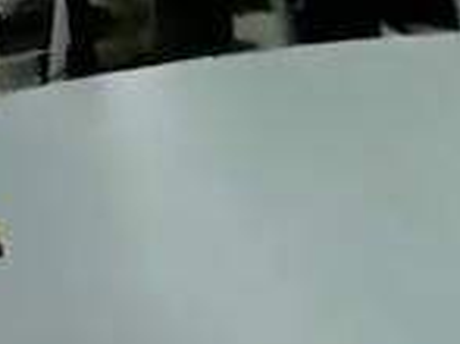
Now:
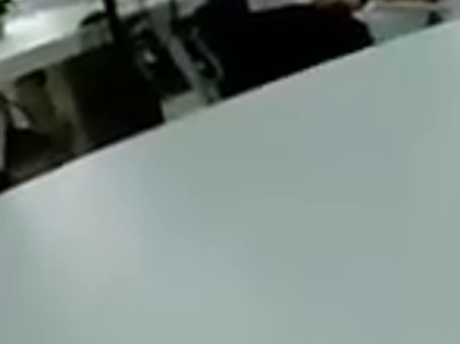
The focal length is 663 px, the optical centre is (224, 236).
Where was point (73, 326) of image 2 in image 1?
[181, 217]
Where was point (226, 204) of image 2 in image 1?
[328, 143]
